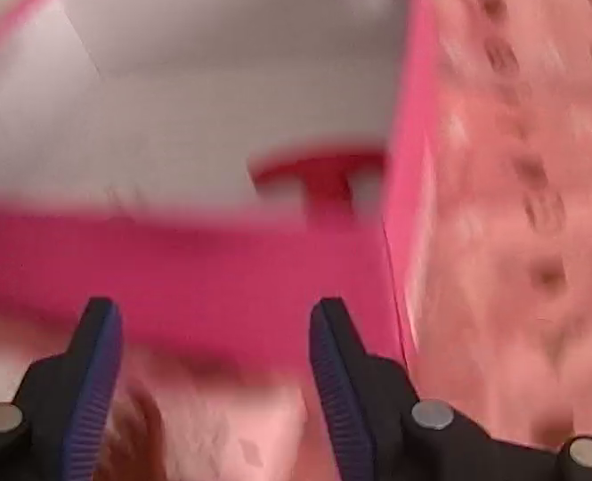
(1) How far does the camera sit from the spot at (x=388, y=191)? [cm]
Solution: About 14.7 centimeters
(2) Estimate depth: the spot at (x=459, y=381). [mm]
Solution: About 212 millimeters
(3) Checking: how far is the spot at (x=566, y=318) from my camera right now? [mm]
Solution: About 217 millimeters
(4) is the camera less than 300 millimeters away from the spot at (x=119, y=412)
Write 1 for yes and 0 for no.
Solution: 1
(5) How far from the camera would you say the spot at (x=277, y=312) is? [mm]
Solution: About 191 millimeters
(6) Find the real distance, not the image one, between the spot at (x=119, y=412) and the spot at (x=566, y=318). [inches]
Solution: About 7.5 inches
